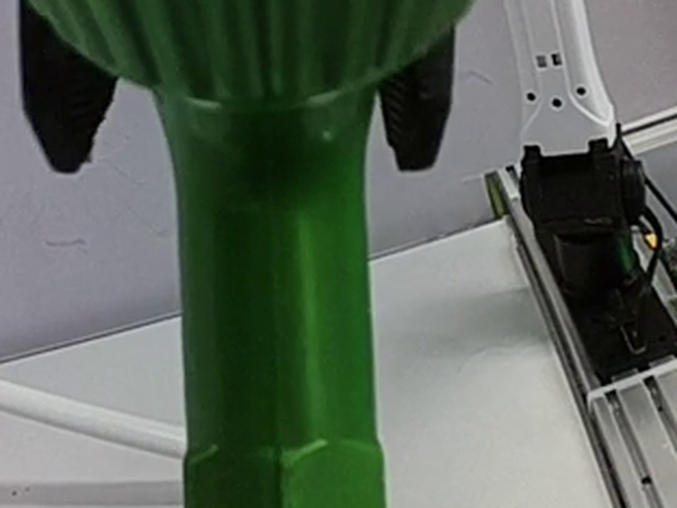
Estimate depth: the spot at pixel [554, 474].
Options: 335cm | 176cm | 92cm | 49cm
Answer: 49cm
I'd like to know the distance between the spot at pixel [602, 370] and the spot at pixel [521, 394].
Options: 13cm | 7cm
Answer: 7cm
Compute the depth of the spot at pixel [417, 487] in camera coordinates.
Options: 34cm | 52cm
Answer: 52cm
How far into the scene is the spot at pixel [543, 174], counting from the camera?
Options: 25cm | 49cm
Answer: 49cm
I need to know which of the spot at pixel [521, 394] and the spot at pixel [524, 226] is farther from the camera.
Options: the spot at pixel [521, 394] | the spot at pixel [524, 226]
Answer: the spot at pixel [524, 226]
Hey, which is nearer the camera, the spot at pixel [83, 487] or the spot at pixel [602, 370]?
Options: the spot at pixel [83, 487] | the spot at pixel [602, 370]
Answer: the spot at pixel [602, 370]
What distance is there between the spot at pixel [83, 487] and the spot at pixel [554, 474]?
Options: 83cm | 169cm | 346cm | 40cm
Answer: 40cm
